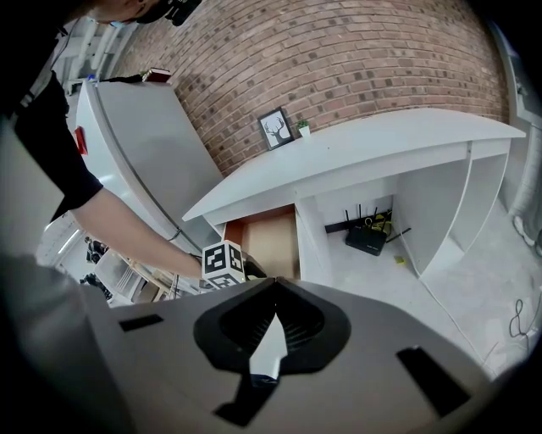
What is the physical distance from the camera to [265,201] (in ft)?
1.059

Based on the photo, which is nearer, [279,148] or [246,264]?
[246,264]

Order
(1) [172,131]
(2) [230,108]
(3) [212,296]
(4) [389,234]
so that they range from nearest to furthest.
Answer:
(3) [212,296], (1) [172,131], (2) [230,108], (4) [389,234]

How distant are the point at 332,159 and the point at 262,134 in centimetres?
61.3

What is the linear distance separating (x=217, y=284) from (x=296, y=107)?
839 mm

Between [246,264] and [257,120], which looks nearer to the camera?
[246,264]

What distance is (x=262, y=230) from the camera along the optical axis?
0.510 meters

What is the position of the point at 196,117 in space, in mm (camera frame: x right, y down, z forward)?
(-518, -662, 656)

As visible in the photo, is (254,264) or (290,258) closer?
(254,264)

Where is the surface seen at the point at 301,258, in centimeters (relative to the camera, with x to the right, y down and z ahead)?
(6.5, 9.9, 29.8)

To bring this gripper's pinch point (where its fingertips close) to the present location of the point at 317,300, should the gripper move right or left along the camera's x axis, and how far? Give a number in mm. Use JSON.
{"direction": "right", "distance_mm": 30}

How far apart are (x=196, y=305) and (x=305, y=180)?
272 mm

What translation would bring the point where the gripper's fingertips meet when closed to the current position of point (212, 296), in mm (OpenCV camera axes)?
(-31, -5, -40)

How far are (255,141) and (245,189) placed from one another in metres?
0.605

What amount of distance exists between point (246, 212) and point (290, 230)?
7.02 inches

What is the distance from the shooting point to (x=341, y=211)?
0.872m

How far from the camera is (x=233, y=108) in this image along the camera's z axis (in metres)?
0.613

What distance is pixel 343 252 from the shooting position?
0.845 meters

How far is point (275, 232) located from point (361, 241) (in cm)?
70.0

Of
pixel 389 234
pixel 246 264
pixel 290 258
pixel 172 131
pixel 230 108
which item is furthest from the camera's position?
pixel 389 234

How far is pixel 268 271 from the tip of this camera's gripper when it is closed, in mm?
352

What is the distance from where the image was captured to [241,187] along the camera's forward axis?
306 mm

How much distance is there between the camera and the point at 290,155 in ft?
1.193

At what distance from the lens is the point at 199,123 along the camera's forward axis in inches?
26.85

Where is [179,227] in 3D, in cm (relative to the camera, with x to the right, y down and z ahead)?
(-41.6, 4.8, 48.6)

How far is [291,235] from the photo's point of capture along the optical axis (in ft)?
1.461

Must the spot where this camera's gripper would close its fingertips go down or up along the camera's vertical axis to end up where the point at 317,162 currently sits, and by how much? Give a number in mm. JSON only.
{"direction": "up", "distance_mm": 155}
